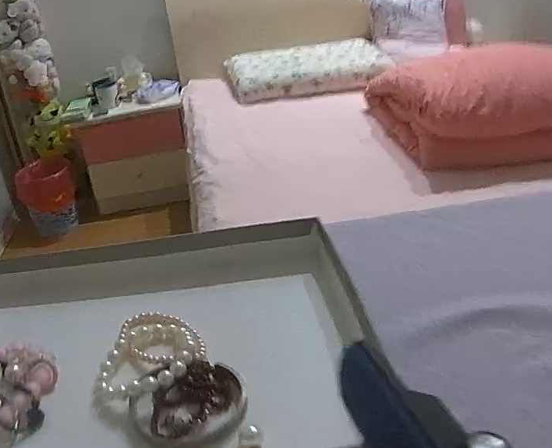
Query: What's the range from the camera to the spot at <496, 162>?
Result: 1.18 meters
Query: How distant is the spot at <26, 24> from the spot at <471, 391>?
Result: 2.06 meters
Query: Give me the range from the camera to the spot at <437, 142>.
Result: 1.17 meters
Query: Seen from the camera, which is farther off, the spot at <300, 54> or the spot at <471, 391>?
Result: The spot at <300, 54>
Query: the depth at the spot at <398, 111>?
Result: 1.38 meters
Query: what is distance of the spot at <150, 184> to the camera
Result: 1.99 meters
